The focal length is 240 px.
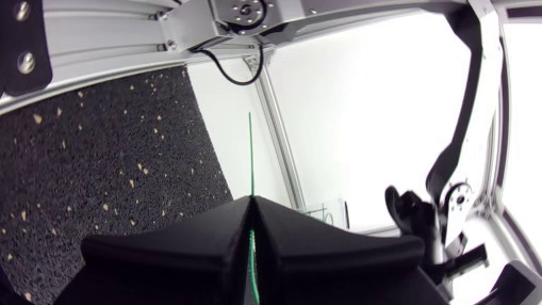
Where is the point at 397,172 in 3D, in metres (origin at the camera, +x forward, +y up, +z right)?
(0.727, -0.070, 0.422)

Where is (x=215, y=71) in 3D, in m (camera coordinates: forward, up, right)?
(0.437, 0.153, -0.105)

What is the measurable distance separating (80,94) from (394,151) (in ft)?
2.572

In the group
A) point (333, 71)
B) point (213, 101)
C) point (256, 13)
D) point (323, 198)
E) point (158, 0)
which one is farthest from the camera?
point (323, 198)

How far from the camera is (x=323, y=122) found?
28.06 inches

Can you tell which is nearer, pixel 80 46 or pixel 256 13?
pixel 80 46

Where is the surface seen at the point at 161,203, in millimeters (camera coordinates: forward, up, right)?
(232, -55, -114)

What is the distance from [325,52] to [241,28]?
450 mm

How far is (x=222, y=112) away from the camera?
1.422 ft

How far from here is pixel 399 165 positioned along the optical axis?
71.7cm

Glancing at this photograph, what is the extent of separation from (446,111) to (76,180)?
86.8 cm

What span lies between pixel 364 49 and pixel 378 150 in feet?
1.024

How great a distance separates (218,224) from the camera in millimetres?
69

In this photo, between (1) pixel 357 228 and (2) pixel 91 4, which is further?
(1) pixel 357 228

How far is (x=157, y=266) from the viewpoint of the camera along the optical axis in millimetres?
38

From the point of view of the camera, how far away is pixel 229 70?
19.77 inches

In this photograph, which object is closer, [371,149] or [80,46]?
[80,46]

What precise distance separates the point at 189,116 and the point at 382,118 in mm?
580

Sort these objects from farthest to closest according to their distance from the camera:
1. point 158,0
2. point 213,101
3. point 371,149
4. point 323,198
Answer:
point 323,198
point 371,149
point 213,101
point 158,0

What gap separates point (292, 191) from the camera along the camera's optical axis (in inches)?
30.66

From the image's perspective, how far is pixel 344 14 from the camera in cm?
24.0

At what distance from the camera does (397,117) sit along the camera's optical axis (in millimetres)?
662

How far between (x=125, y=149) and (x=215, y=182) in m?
0.164
